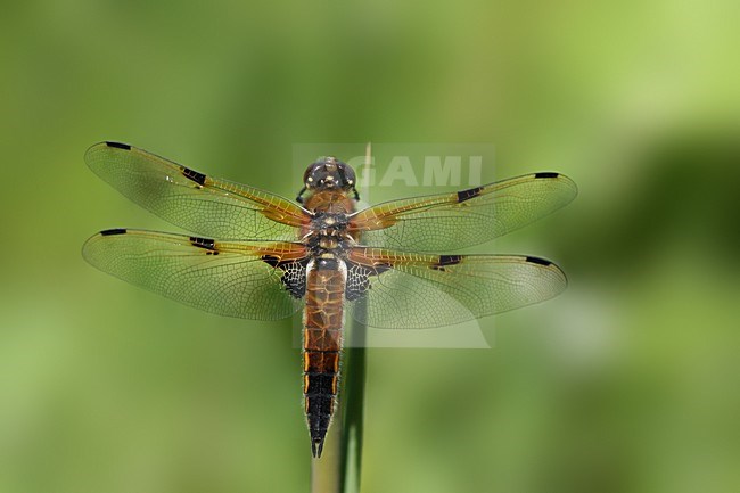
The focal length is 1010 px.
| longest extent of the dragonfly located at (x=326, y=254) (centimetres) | 7.1 |
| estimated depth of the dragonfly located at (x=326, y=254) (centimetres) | 15.2 |
